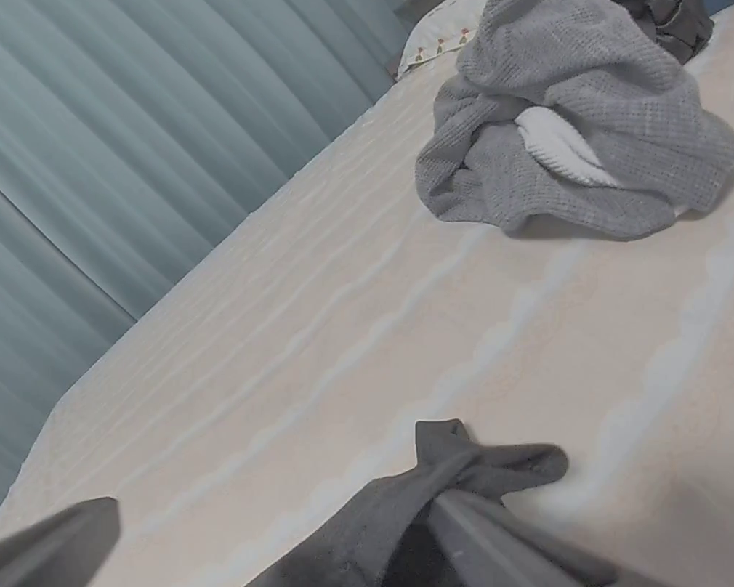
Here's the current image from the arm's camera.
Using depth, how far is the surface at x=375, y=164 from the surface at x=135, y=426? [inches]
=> The surface at x=135, y=426 lies at a distance from the surface at x=375, y=164 of about 18.9 inches.
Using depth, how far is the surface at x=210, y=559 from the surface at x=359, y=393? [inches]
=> The surface at x=359, y=393 lies at a distance from the surface at x=210, y=559 of about 5.1 inches.
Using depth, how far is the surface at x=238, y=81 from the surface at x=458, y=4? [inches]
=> The surface at x=458, y=4 lies at a distance from the surface at x=238, y=81 of about 29.5 inches.
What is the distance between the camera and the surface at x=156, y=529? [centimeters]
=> The surface at x=156, y=529 has a depth from the camera of 20.8 centimeters.
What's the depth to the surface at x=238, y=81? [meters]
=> Measured from the camera, the surface at x=238, y=81 is 1.126 meters away.
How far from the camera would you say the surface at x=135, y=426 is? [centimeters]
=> The distance from the camera to the surface at x=135, y=426 is 37.3 centimeters.
